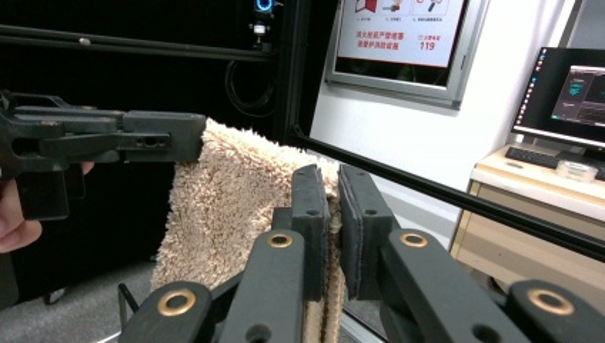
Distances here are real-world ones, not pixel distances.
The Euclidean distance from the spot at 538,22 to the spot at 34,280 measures 2.14 meters.
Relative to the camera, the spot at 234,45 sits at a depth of 1.23 meters.
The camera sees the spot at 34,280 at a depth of 1.17 meters.
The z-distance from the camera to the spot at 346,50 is 1.38 meters.
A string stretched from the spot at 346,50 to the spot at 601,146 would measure 1.06 meters.
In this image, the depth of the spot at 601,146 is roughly 1.17 meters.
